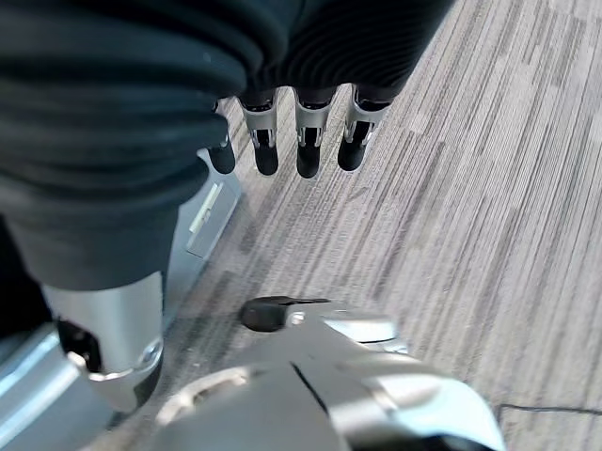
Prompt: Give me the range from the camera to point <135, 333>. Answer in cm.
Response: Roughly 7.2 cm from the viewpoint.

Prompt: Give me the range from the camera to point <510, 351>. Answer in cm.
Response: Roughly 53.6 cm from the viewpoint.

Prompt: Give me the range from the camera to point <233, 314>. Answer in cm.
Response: Roughly 57.6 cm from the viewpoint.

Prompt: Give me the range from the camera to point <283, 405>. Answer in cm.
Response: Roughly 11.6 cm from the viewpoint.

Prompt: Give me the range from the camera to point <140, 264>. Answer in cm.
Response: Roughly 6.3 cm from the viewpoint.

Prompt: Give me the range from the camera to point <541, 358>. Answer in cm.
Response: Roughly 53.0 cm from the viewpoint.

